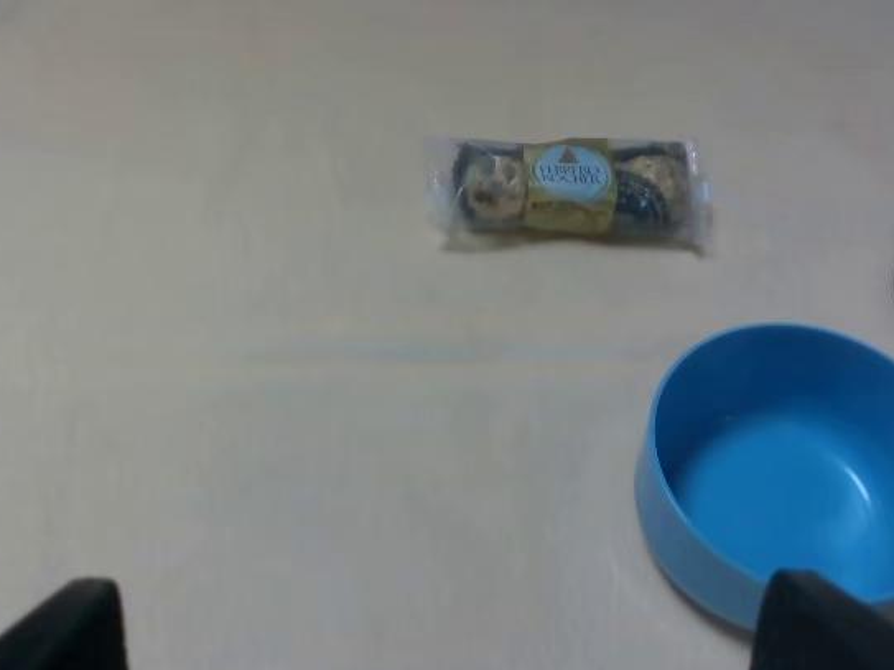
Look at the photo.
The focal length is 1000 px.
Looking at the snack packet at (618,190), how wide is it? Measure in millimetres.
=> approximately 41 mm
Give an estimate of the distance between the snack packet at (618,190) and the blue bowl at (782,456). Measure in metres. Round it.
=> approximately 0.13 m
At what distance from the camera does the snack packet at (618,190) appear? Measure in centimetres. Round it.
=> approximately 43 cm
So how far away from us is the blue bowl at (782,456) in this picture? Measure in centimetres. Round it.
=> approximately 40 cm
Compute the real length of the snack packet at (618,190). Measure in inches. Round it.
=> approximately 5 in
